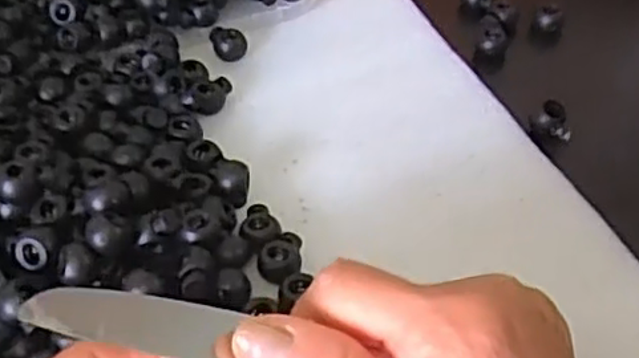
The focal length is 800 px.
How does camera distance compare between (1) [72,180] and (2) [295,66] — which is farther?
(2) [295,66]

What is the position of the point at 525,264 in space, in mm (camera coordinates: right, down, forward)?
(85, 35, 330)

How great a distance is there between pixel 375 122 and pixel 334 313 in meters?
0.170

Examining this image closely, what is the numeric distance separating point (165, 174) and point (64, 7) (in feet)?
0.452

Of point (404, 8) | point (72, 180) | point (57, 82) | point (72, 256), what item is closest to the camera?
point (72, 256)

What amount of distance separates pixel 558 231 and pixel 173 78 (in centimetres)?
19.6

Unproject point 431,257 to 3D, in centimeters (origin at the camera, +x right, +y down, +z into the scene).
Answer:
(4.7, 3.4, 33.9)

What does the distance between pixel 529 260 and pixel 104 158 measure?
7.48 inches

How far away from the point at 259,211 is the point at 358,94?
96 mm

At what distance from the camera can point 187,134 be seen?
381 millimetres

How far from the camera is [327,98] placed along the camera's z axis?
409 mm

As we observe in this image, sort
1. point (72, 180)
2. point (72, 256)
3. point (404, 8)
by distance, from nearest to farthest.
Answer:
point (72, 256) < point (72, 180) < point (404, 8)

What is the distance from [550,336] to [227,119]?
207mm

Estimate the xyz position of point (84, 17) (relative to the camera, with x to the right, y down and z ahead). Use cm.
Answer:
(-12.4, -8.5, 42.3)

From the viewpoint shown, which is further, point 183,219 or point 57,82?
point 57,82

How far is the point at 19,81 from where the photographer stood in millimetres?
393

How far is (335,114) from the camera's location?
40.1 cm

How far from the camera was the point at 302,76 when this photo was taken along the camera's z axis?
16.56 inches

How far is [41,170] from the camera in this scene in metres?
0.330

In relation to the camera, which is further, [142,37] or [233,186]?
[142,37]

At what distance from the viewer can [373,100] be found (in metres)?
0.408

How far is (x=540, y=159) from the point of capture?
0.370 metres

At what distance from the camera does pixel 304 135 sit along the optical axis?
0.391 m
